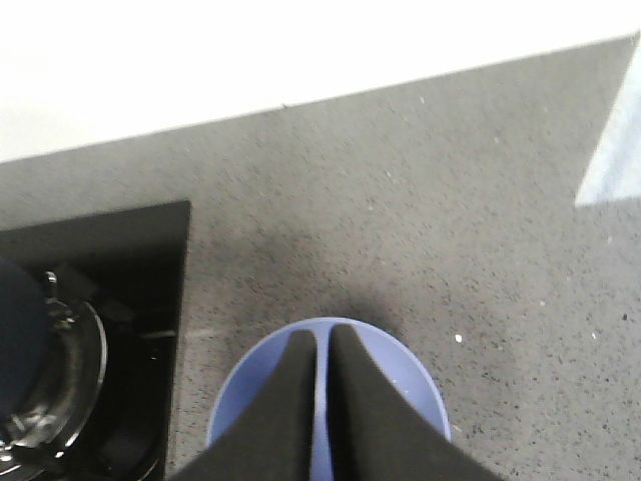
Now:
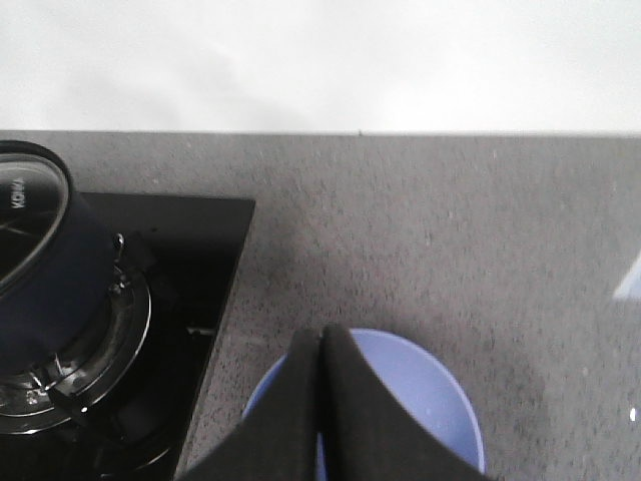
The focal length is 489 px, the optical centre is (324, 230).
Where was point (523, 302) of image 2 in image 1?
[472, 247]
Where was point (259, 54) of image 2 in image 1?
[155, 47]
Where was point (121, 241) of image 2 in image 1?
[53, 278]
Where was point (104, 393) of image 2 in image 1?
[76, 433]
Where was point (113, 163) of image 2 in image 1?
[36, 192]
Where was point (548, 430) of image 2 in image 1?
[514, 370]
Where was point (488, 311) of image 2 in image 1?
[440, 264]
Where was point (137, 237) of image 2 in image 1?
[70, 268]
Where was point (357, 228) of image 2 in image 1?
[298, 208]
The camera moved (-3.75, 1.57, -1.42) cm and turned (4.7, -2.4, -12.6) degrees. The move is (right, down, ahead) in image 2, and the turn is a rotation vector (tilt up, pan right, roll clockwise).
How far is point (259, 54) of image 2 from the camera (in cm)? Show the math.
Match in image 1: (155, 47)
Lens distortion: small
With the camera's turn undone = (155, 47) rotated by (-4.7, 2.4, 12.6) degrees = (220, 64)
Disparity in x = 220 − 259 = -39 px
Pixels from centre = 220 − 324 = -104 px
Depth = (focal length × move right − pixels from centre × move ahead) / disparity = (489 × (-3.75) − (-104) × (-1.42)) / (-39) = (-1833.75 − 147.68) / (-39) = -1981.43 / (-39) = 50.8 cm
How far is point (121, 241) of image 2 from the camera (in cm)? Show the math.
Match in image 1: (53, 278)
Lens distortion: small
With the camera's turn undone = (53, 278) rotated by (-4.7, 2.4, 12.6) degrees = (69, 260)
Disparity in x = 69 − 121 = -52 px
Pixels from centre = 69 − 324 = -255 px
Depth = (focal length × move right − pixels from centre × move ahead) / disparity = (489 × (-3.75) − (-255) × (-1.42)) / (-52) = (-1833.75 − 362.1) / (-52) = -2195.85 / (-52) = 42.2 cm
